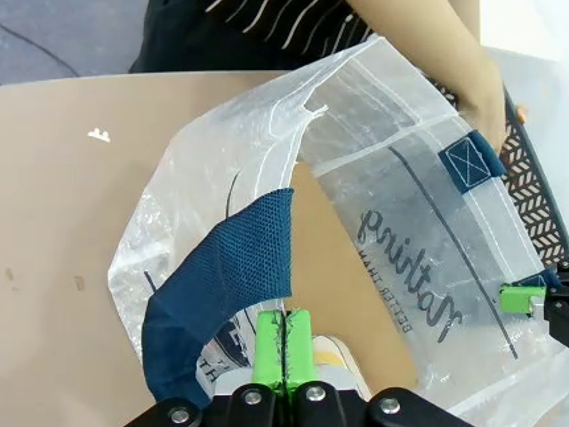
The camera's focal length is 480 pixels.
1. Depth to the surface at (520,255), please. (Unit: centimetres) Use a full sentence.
The surface at (520,255) lies at roughly 28.5 cm from the camera.
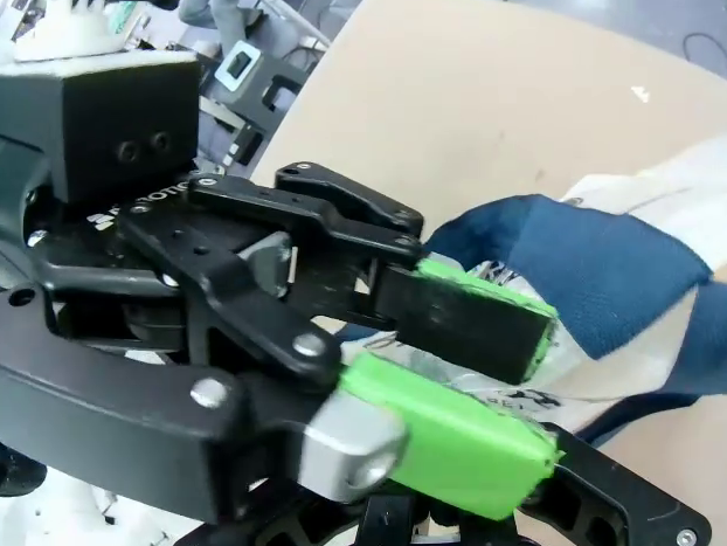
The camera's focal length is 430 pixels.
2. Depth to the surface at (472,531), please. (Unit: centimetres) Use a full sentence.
The surface at (472,531) lies at roughly 7.5 cm from the camera.
